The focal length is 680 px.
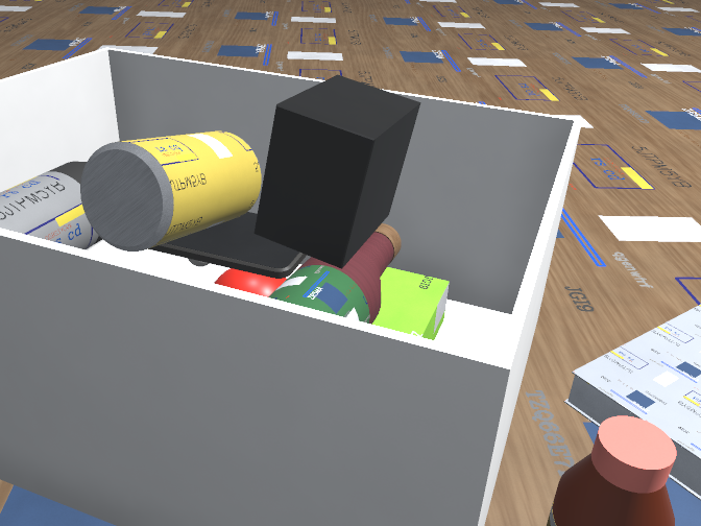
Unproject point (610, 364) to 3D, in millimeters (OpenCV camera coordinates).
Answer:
(179, 70, 471)

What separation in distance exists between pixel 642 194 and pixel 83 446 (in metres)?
0.678

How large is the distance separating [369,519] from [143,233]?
0.214 m

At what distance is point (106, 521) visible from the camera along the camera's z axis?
372 mm

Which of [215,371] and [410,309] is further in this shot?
[410,309]

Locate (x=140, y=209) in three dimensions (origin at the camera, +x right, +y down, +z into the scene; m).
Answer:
(-0.123, -0.032, 0.401)

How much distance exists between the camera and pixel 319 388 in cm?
26.8

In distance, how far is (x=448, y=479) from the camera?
266 millimetres

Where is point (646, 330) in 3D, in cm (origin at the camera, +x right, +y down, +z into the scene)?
(24.0, 5.5, 55.7)

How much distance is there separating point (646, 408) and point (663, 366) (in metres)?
0.052

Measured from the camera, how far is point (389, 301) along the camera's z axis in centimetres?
50.2

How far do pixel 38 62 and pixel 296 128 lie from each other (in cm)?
97.3

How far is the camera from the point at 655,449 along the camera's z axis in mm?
275

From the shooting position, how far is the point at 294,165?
15.82 inches

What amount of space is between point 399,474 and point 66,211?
29.6cm

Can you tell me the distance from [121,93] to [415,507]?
468 millimetres

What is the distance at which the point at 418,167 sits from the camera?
0.532m

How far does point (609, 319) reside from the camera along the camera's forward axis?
0.568 metres

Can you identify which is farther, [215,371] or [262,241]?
[262,241]

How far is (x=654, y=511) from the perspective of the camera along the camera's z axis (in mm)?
275
